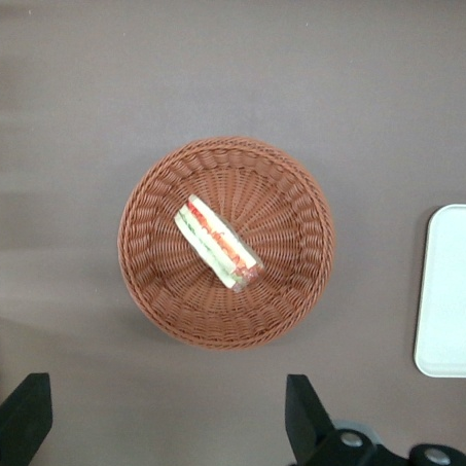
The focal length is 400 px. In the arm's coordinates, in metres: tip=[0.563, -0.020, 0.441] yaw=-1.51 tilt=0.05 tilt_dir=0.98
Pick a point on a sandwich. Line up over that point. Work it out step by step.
Sandwich: pixel (219, 243)
Going straight down, the gripper lands at: (200, 256)
Error right in the picture ≈ 0.024 m
Error up in the picture ≈ 0.017 m
Picture right, in the arm's axes = (cos(yaw), sin(yaw)) = (cos(-1.51), sin(-1.51)) = (0.061, -0.998)
Picture up, in the arm's axes = (-sin(yaw), cos(yaw)) = (0.998, 0.061)
Move = error right × picture right + error up × picture up = 0.024 × (0.061, -0.998) + 0.017 × (0.998, 0.061) = (0.018, -0.023) m
New position = tip + move = (0.563, -0.020) + (0.018, -0.023) = (0.581, -0.043) m
Distance to move = √(0.018² + (-0.023)²) = 0.029 m
Lined up before the move (within 0.02 m)? 0.029 ≥ 0.02, so no
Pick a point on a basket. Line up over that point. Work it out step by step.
Basket: pixel (281, 206)
Going straight down, the gripper lands at: (200, 256)
Error right in the picture ≈ 0.113 m
Error up in the picture ≈ 0.060 m
Picture right, in the arm's axes = (cos(yaw), sin(yaw)) = (cos(-1.51), sin(-1.51)) = (0.061, -0.998)
Picture up, in the arm's axes = (-sin(yaw), cos(yaw)) = (0.998, 0.061)
Move = error right × picture right + error up × picture up = 0.113 × (0.061, -0.998) + 0.060 × (0.998, 0.061) = (0.067, -0.109) m
New position = tip + move = (0.563, -0.020) + (0.067, -0.109) = (0.630, -0.129) m
Distance to move = √(0.067² + (-0.109)²) = 0.128 m
Lined up before the move (within 0.02 m)? 0.128 ≥ 0.02, so no
